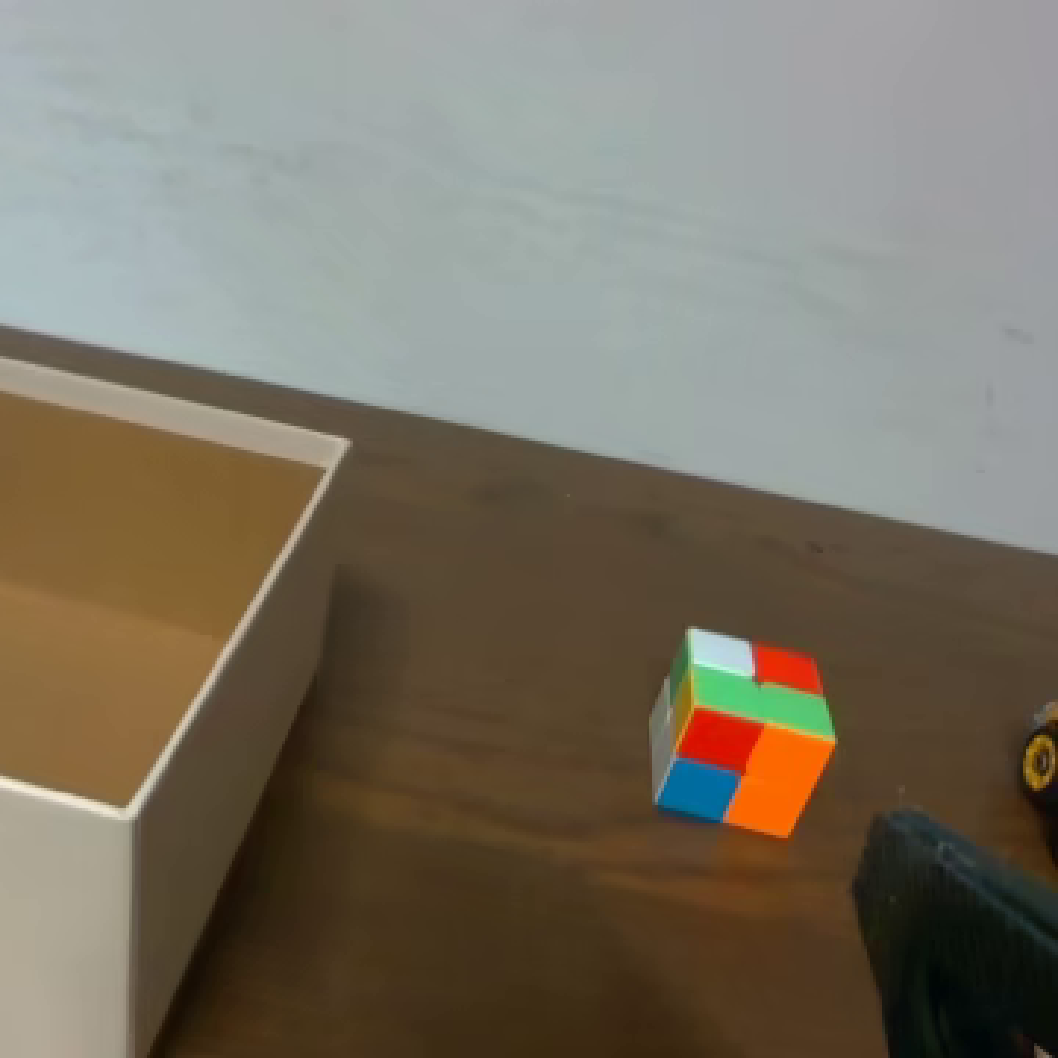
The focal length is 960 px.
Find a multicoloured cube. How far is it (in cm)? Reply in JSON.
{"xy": [742, 715], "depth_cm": 32.5}
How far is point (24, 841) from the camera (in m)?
0.19
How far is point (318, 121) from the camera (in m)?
0.53
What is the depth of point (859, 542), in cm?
56.6
